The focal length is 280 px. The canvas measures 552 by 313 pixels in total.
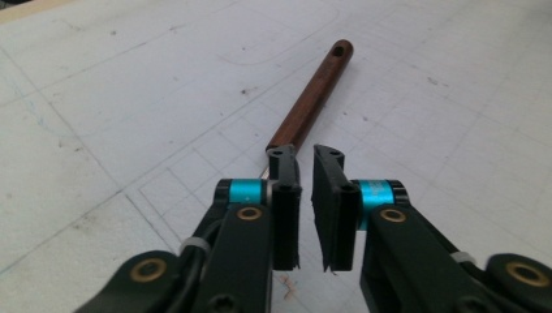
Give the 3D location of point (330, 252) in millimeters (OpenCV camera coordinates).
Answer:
(16, 28, 81)

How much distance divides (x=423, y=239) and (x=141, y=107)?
0.195 m

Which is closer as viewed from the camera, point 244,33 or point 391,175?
point 391,175

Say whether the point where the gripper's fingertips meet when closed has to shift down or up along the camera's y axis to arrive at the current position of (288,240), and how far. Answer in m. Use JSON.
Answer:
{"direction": "down", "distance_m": 0.017}

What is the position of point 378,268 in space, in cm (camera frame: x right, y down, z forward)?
(2.5, 2.7, 6.7)

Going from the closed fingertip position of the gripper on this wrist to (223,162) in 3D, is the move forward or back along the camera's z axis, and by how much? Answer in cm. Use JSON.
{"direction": "forward", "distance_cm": 5.7}

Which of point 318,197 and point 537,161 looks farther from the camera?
point 537,161

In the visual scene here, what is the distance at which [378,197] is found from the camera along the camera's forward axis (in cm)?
7.9

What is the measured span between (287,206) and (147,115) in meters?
0.153

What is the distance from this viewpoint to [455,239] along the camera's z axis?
0.141 metres

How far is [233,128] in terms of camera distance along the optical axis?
0.613ft

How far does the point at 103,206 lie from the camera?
0.151m

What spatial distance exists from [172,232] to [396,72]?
0.663 feet

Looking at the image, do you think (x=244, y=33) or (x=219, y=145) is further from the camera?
(x=244, y=33)

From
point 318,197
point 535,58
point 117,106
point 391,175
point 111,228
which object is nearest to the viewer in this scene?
point 318,197

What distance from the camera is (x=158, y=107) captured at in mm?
199

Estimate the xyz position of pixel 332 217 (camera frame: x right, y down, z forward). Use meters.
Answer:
(0.016, 0.017, 0.078)

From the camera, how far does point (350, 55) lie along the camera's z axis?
0.218 meters

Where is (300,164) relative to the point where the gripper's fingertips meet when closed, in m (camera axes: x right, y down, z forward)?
(0.004, -0.001, 0.057)

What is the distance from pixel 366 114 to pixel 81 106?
0.202 meters

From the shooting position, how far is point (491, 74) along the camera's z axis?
225 mm

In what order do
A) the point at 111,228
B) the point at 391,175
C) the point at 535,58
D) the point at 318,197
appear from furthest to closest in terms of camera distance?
1. the point at 535,58
2. the point at 391,175
3. the point at 111,228
4. the point at 318,197

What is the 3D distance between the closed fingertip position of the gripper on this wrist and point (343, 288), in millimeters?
59

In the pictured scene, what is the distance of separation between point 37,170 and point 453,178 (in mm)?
246

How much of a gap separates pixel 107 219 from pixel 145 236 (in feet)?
0.079

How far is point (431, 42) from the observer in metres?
0.255

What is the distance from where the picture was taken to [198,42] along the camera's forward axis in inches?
9.92
